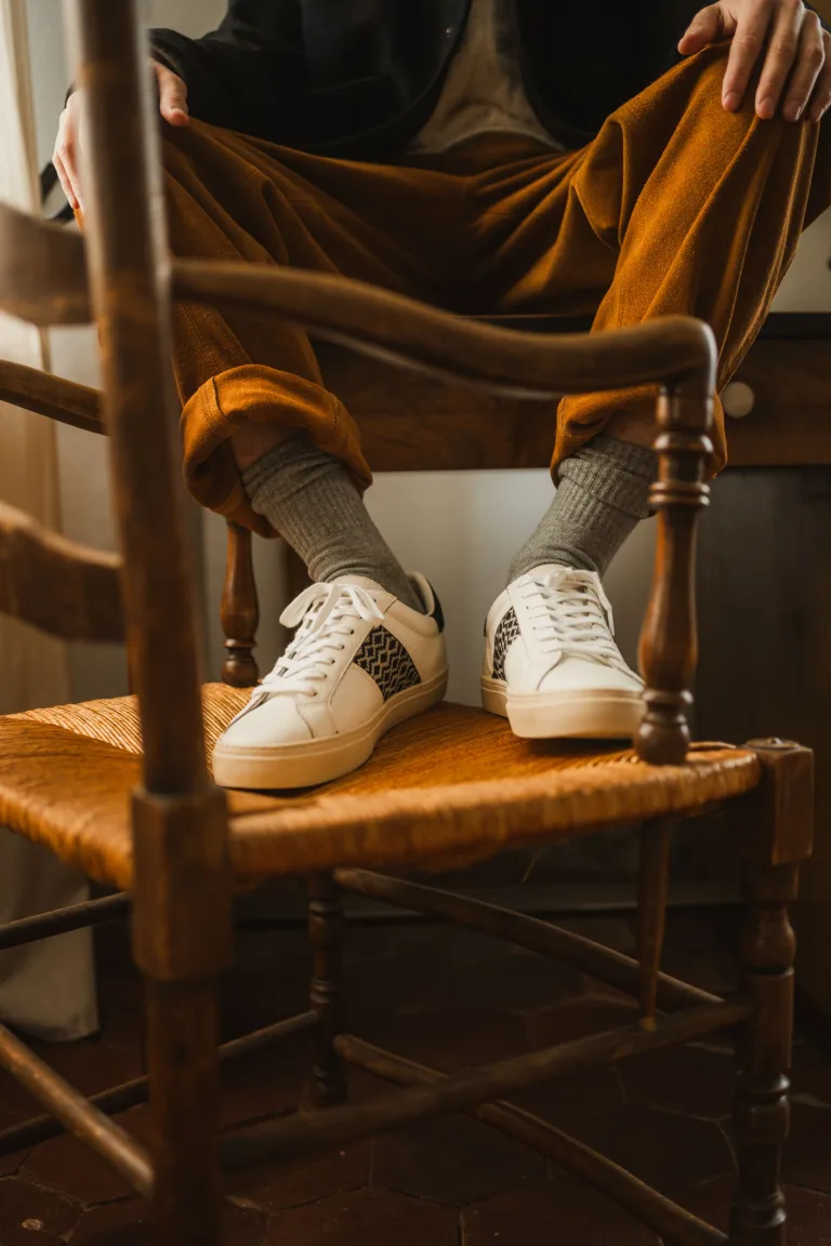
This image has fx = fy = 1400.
the white leather sneaker at pixel (x=335, y=687) z-depth: 1138 millimeters
the gray ribbed sock at pixel (x=322, y=516) distance from viewpoint: 1308 millimeters
depth at the sneaker toe cap at pixel (x=589, y=678): 1122 millimeters
distance from camera to point (x=212, y=813): 887 millimeters
point-to-point distance the sneaker toe cap at pixel (x=589, y=678)–the white shoelace at pixel (x=315, y=638): 239 millimeters
camera-to-white shoelace at pixel (x=315, y=638) distance: 1197 millimeters
